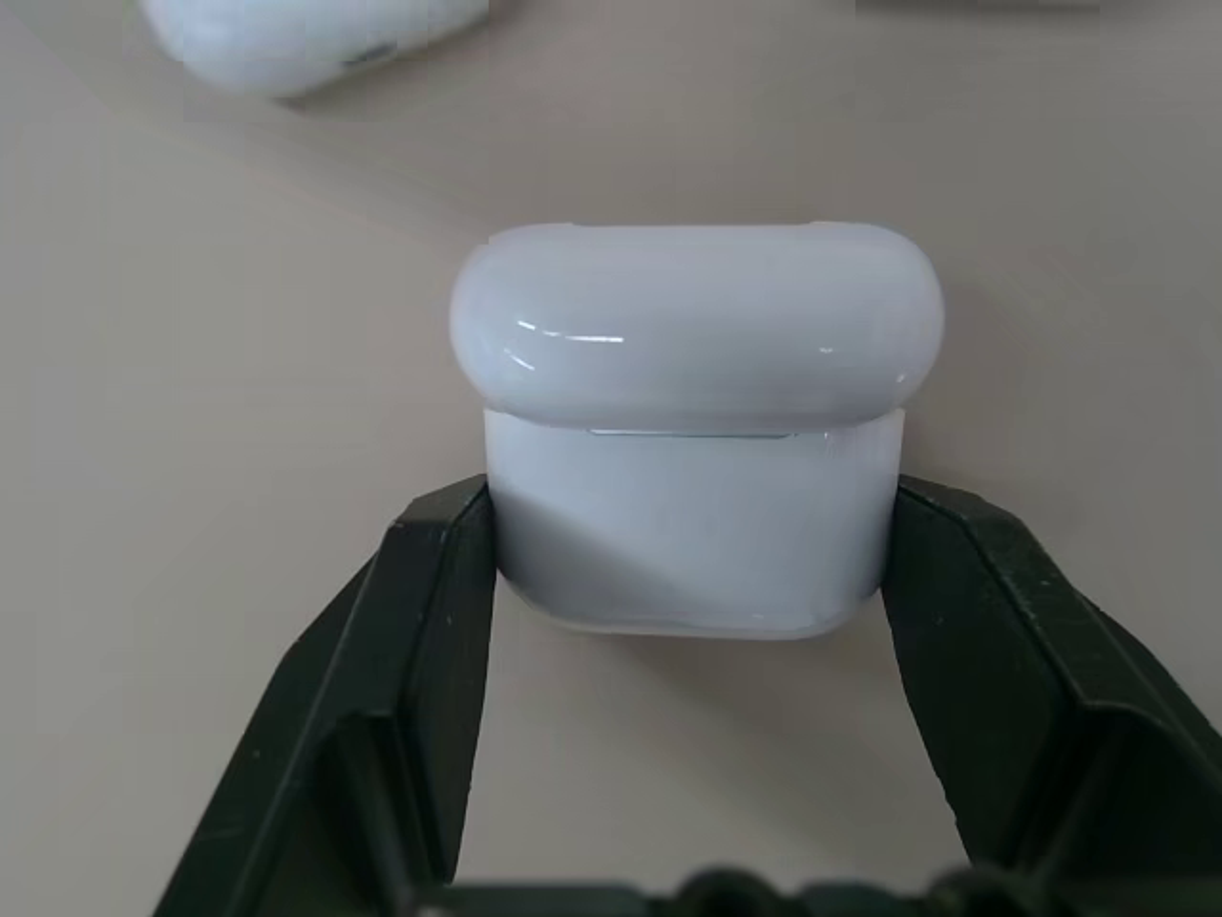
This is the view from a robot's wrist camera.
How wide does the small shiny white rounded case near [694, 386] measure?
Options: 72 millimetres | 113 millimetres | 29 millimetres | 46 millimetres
46 millimetres

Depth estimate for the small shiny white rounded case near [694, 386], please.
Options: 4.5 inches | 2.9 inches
2.9 inches

